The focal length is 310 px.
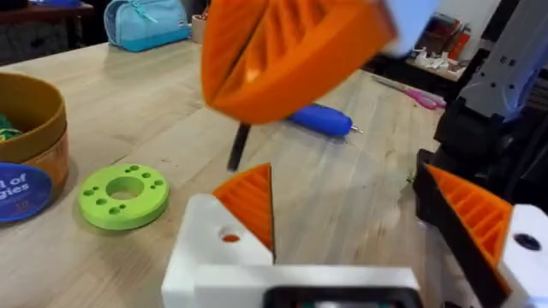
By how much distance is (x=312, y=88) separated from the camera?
10.0cm

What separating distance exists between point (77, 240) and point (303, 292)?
286 mm

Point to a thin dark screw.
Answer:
[238, 147]

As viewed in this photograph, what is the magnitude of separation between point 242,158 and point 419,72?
1.624m

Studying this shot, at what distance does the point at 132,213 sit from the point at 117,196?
53 millimetres

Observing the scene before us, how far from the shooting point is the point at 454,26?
180.1cm

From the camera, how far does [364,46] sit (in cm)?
9.2

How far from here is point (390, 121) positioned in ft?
2.216

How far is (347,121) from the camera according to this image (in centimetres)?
54.4

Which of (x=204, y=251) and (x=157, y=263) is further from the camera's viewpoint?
(x=157, y=263)

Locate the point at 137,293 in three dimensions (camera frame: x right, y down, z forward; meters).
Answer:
(-0.117, 0.118, 0.271)

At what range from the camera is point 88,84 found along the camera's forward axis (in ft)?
1.767

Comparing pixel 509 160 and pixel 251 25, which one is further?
pixel 509 160

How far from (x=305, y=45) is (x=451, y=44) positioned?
2.220 m

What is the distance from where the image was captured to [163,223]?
13.20 inches

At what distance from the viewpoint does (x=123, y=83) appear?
567 mm

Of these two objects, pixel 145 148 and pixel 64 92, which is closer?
pixel 145 148

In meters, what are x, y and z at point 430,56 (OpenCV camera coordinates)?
(0.909, -0.575, 1.786)
